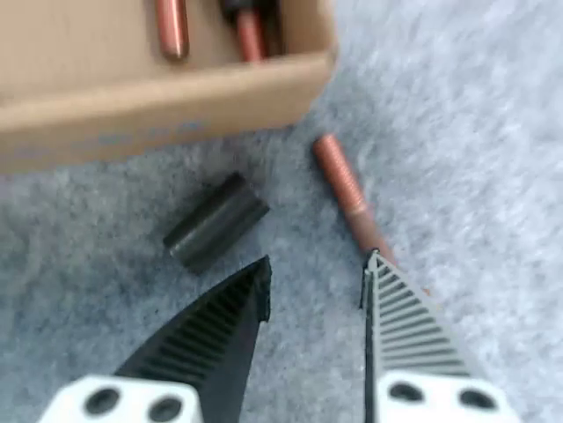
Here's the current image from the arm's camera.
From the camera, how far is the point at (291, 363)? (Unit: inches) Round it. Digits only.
6

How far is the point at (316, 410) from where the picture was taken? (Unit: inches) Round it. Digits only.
6

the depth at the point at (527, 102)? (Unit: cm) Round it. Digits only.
16

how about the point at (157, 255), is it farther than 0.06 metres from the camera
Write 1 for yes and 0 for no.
1

